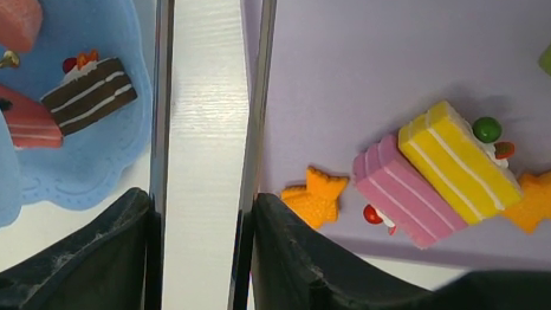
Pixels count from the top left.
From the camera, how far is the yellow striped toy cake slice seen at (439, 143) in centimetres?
It's 25.4 centimeters away.
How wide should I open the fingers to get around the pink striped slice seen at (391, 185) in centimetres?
Best guess: 3.2 centimeters.
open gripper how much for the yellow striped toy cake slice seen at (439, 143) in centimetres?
roughly 3.4 centimeters
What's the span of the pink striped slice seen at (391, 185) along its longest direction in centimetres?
Around 6.9 centimeters, longest side.
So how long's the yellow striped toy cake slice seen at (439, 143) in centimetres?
About 6.8 centimeters, I think.
